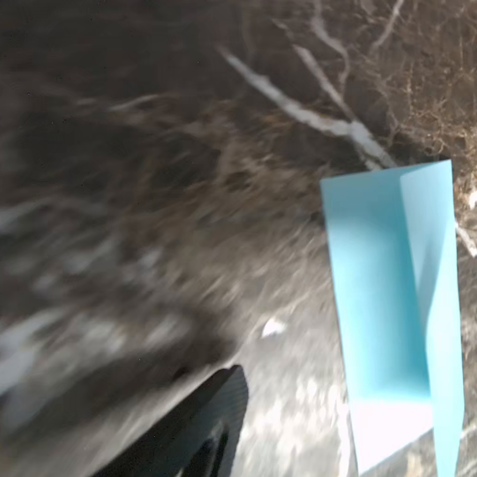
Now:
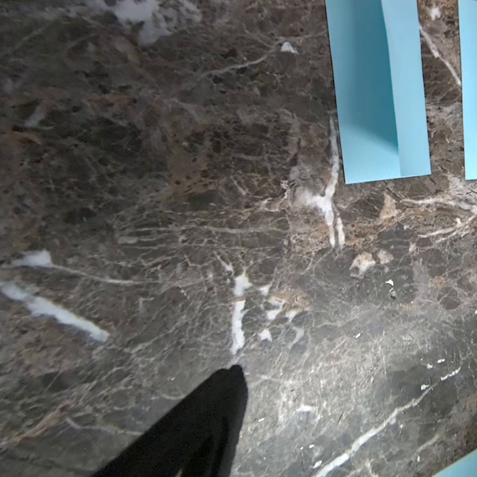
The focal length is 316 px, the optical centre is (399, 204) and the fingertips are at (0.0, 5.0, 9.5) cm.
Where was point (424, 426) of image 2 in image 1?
out of view
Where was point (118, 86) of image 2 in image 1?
out of view
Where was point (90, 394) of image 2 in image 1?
out of view
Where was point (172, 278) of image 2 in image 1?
out of view
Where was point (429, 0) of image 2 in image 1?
[467, 184]
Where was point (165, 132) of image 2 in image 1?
out of view
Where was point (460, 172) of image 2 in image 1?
out of view
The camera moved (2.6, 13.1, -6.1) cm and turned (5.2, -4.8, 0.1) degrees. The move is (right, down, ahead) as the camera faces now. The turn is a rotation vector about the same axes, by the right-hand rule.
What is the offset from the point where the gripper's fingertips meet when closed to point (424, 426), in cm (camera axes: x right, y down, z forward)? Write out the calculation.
Same point in image 1: out of view, so can't triangulate
Estimated depth ≈ 21.5 cm
Right of the camera ≈ 1.7 cm
Down from the camera ≈ 14.2 cm
From the fingertips = (right, down, depth) - fingertips = (1.7, 14.2, 21.5) - (0.0, 5.0, 9.5) = (1.7, 9.2, 12.0) cm
If I closed now, would that point be between the fingertips? no
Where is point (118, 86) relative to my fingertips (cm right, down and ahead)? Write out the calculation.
Same point in image 1: out of view, so can't triangulate
Estimated depth ≈ 14.2 cm
Right of the camera ≈ -12.7 cm
Down from the camera ≈ -5.0 cm
From the fingertips = (right, down, depth) - fingertips = (-12.7, -5.0, 14.2) - (0.0, 5.0, 9.5) = (-12.7, -10.0, 4.7) cm
If I closed now, would that point be between the fingertips? no
